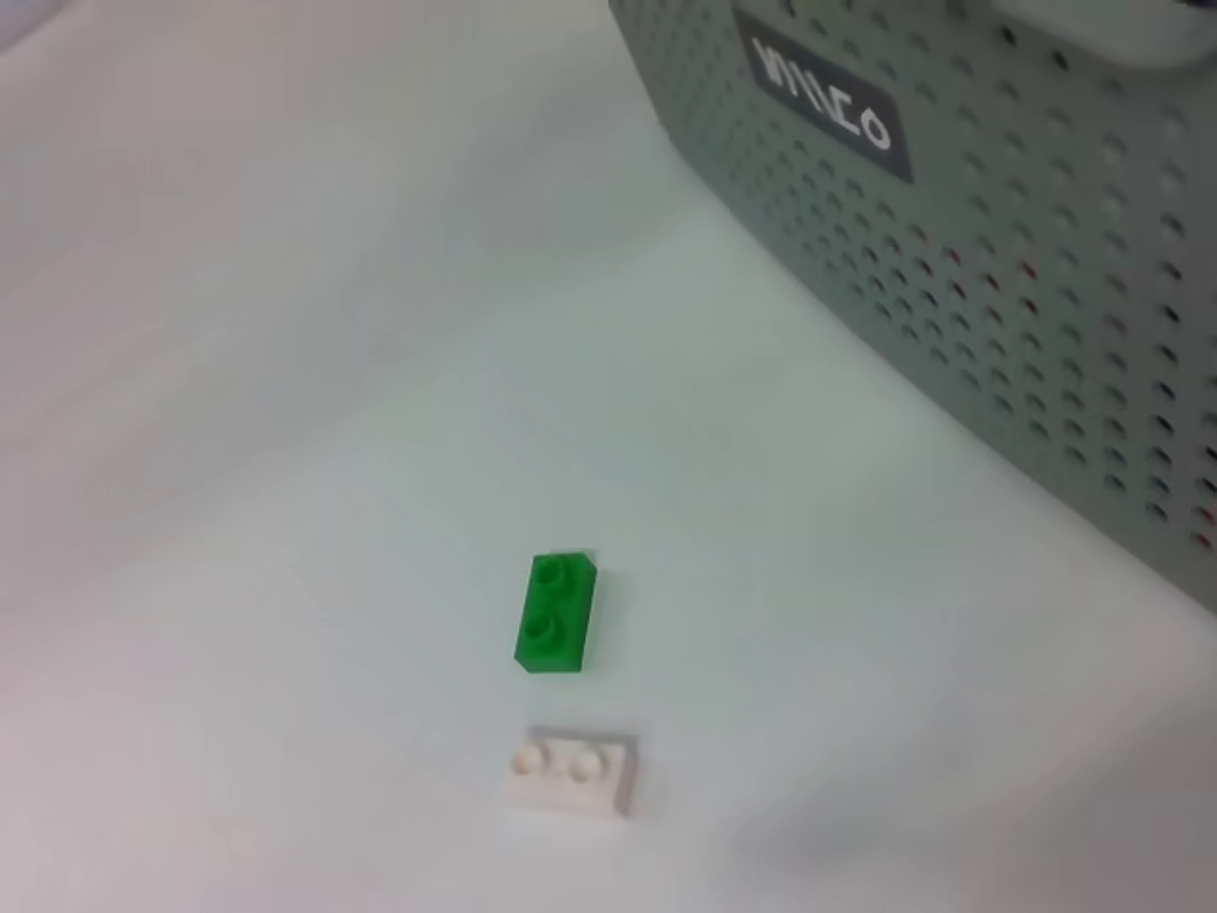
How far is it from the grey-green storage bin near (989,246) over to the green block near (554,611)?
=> 14.8 centimeters
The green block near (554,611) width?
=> 1.9 centimeters
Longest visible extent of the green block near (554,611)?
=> 3.3 centimeters
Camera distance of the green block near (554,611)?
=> 30.6 centimeters
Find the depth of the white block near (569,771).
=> 27.9 centimeters
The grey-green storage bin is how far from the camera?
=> 21.7 centimeters
